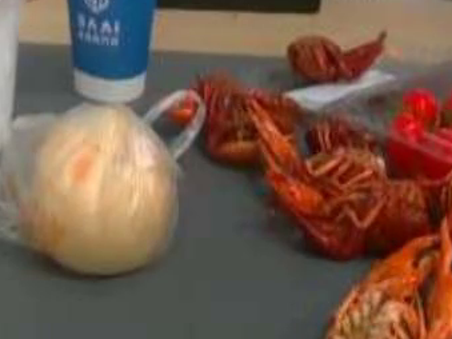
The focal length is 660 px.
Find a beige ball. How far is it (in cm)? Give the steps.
Pixel: (100, 208)
Opposite edges: (30, 171), (176, 209)
Size in the image = sqrt((176 - 30)^2 + (209 - 171)^2) = 151 px
Physical size: about 7.4 cm
Depth = focal length * physical size / size in the image = 660 * 7.4 / 151 = 32.3 cm
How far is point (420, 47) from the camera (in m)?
0.68
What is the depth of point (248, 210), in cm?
38.3
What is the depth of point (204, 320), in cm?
30.1
